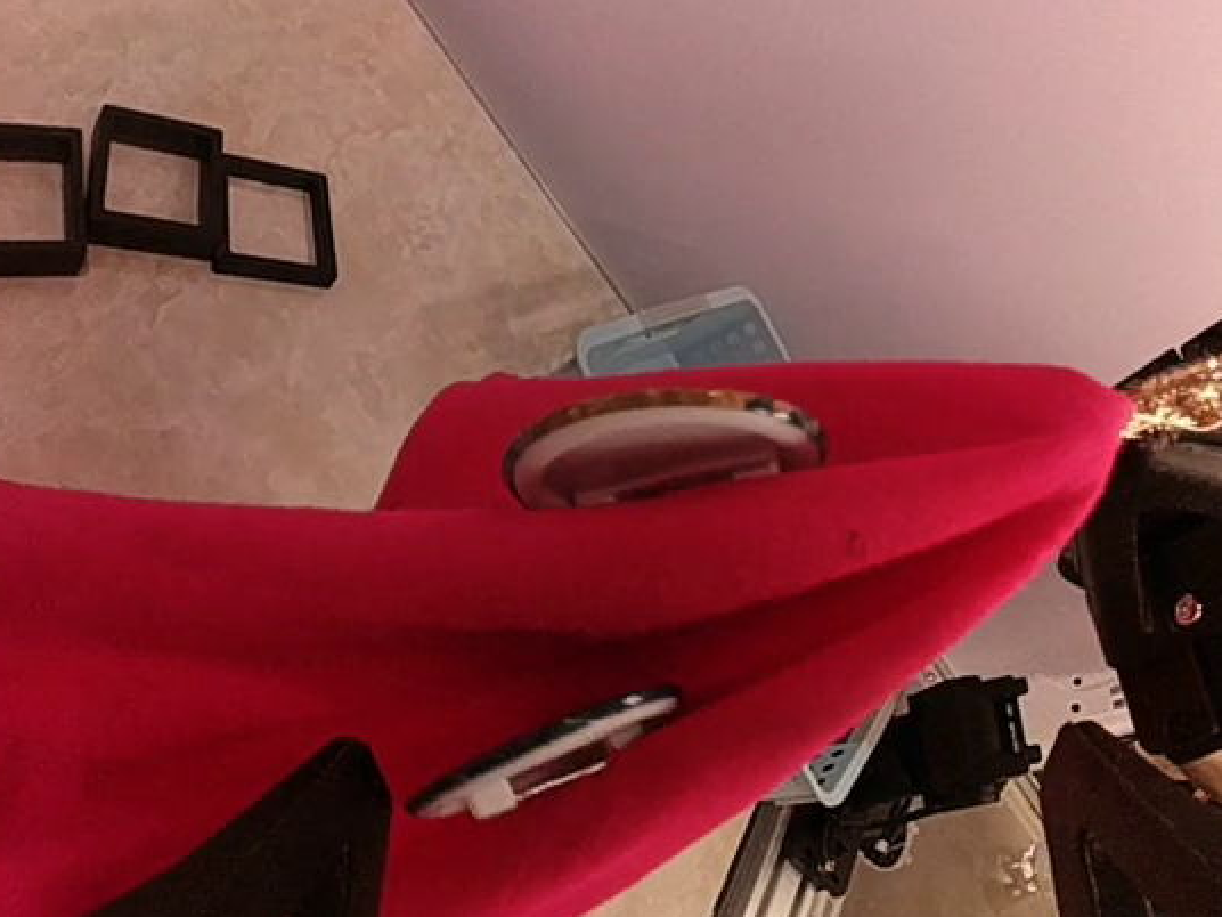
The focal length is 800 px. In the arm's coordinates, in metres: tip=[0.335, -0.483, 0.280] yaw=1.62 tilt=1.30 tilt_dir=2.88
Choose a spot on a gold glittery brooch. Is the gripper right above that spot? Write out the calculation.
Gold glittery brooch: pixel (1188, 398)
Spot straight below the gripper: (181, 825)
Error right in the picture ≈ 0.031 m
Error up in the picture ≈ 0.045 m
Picture right, in the arm's axes = (cos(yaw), sin(yaw)) = (cos(1.62), sin(1.62)) = (-0.049, 0.999)
Picture up, in the arm's axes = (-sin(yaw), cos(yaw)) = (-0.999, -0.049)
Move = error right × picture right + error up × picture up = 0.031 × (-0.049, 0.999) + 0.045 × (-0.999, -0.049) = (-0.046, 0.029) m
Target = tip + move = (0.335, -0.483) + (-0.046, 0.029) = (0.289, -0.454) m
Length of the move = √((-0.046)² + 0.029²) = 0.054 m
Lined up (within 0.02 m)? 0.054 ≥ 0.02, so no
